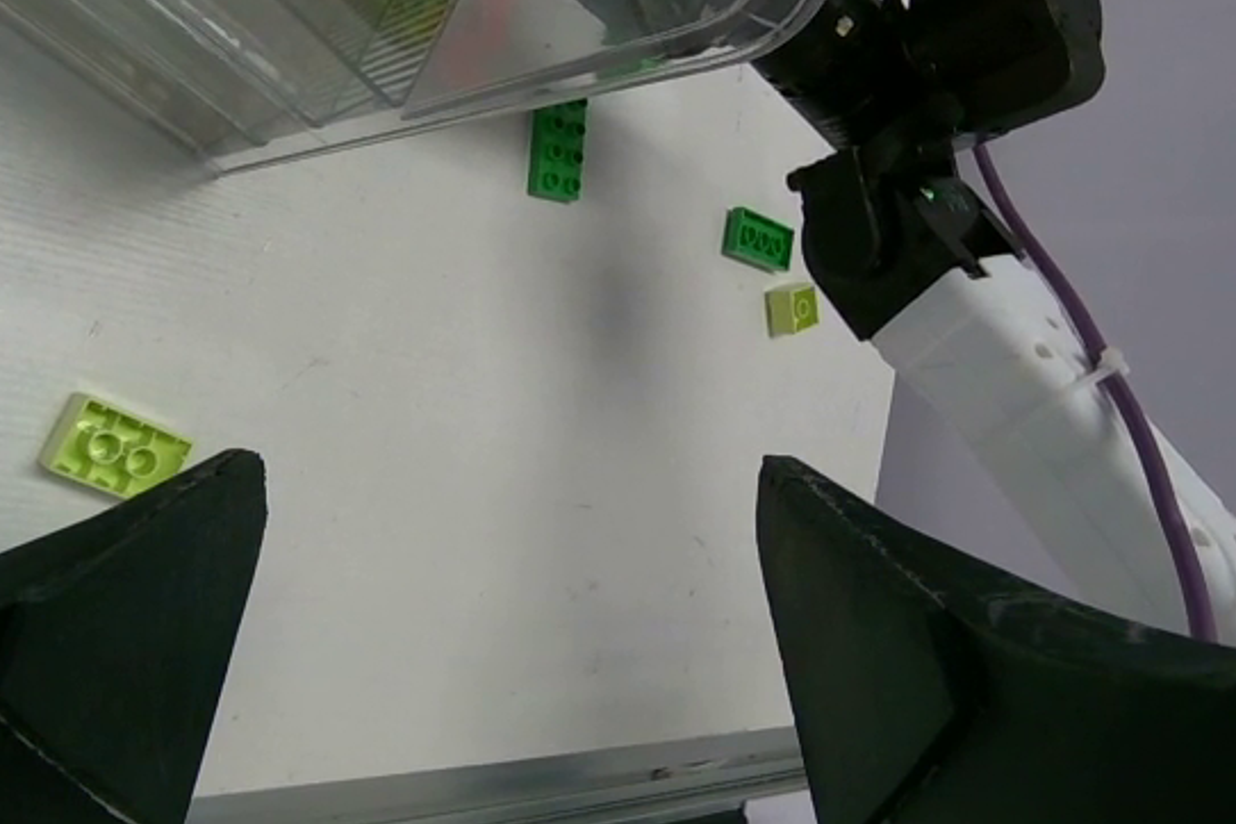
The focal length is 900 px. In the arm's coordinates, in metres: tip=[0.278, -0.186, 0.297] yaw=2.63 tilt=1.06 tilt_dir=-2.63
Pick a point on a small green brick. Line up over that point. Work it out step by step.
Small green brick: at (103, 449)
Spot straight below the gripper: (49, 388)
Offset right in the picture: about 0.016 m
Offset up in the picture: about -0.024 m
Picture right, in the arm's axes = (cos(yaw), sin(yaw)) = (cos(2.63), sin(2.63)) = (-0.872, 0.490)
Picture up, in the arm's axes = (-sin(yaw), cos(yaw)) = (-0.490, -0.872)
Move = offset right * picture right + offset up * picture up = 0.016 * (-0.872, 0.490) + (-0.024) * (-0.490, -0.872) = (-0.002, 0.029) m
New position = tip + move = (0.278, -0.186) + (-0.002, 0.029) = (0.276, -0.157) m
Length of the move = sqrt((-0.002)^2 + 0.029^2) = 0.029 m
Lined up to begin with (within 0.02 m)? 0.029 >= 0.02, so no
